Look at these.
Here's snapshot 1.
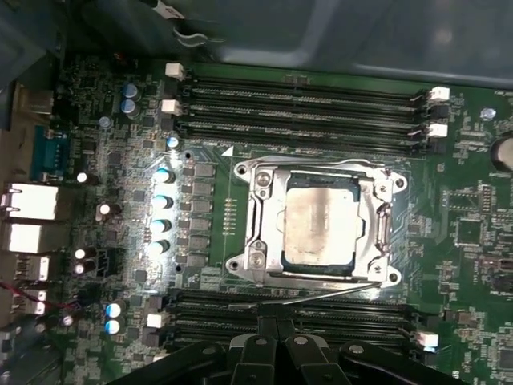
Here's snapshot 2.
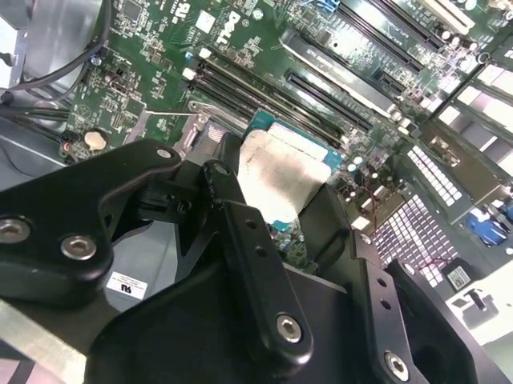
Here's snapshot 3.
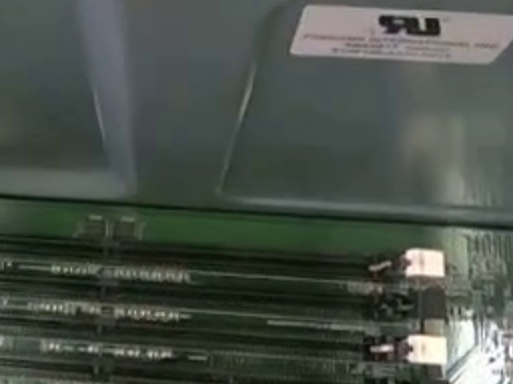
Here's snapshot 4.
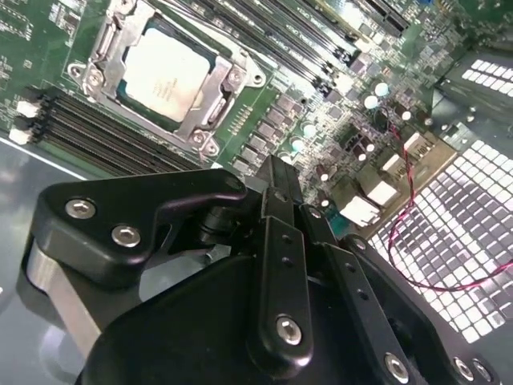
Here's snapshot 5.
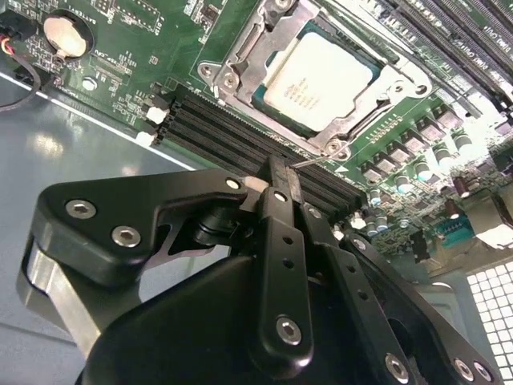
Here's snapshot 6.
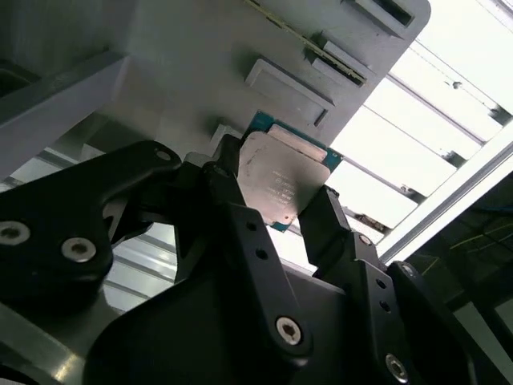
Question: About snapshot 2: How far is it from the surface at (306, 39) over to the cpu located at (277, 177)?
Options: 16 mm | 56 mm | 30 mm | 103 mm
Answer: 103 mm

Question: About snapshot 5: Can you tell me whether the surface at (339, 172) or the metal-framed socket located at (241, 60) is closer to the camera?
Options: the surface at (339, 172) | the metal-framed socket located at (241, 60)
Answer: the metal-framed socket located at (241, 60)

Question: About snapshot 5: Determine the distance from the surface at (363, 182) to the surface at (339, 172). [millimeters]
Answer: 19 mm.

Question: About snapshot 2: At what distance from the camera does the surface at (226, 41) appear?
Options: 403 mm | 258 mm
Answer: 258 mm

